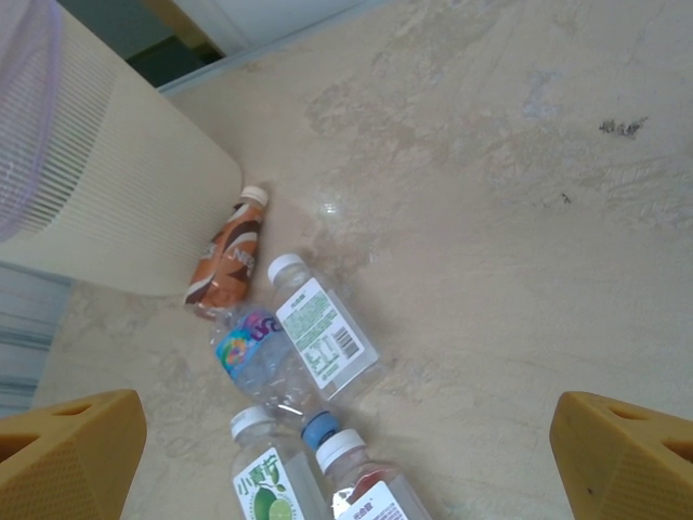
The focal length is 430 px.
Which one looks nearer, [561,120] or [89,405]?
[89,405]

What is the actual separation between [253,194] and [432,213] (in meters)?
0.222

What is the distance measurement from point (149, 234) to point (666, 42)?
50.9 cm

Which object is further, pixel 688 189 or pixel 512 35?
pixel 512 35

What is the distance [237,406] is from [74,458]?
0.401 m

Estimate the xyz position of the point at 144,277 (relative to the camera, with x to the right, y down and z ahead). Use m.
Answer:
(-0.227, 0.023, 0.484)

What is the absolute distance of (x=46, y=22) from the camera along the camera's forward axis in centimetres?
34.8

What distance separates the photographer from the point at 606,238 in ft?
1.079

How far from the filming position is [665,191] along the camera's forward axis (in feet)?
1.050

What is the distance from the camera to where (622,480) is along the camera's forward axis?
0.234 feet

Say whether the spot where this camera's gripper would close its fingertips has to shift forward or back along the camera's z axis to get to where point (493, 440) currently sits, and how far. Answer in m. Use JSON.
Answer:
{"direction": "forward", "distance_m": 0.225}

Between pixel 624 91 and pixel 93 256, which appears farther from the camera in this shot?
pixel 93 256

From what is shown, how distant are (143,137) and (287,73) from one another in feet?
0.889

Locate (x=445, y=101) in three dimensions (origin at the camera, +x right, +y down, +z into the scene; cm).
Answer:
(10.9, -16.7, 45.4)

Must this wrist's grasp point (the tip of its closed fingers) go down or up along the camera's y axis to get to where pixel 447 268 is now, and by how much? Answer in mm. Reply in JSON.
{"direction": "up", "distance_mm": 24}

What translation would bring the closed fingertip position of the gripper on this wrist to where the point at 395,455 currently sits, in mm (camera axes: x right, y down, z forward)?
(42, 130, 257)

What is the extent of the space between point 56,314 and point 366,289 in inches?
24.74

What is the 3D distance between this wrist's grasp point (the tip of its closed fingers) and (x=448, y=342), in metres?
0.285

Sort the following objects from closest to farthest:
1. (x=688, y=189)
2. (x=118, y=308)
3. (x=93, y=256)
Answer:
1. (x=688, y=189)
2. (x=93, y=256)
3. (x=118, y=308)

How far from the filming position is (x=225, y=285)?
45.7 cm

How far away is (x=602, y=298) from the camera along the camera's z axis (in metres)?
0.316

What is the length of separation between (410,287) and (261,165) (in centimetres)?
28.8

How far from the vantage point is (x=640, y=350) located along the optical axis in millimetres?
293

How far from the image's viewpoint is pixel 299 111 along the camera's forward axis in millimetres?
572

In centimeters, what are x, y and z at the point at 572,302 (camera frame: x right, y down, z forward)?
(17.5, 3.5, 32.5)

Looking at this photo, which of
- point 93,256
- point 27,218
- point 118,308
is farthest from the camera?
point 118,308

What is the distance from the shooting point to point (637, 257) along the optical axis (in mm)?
314
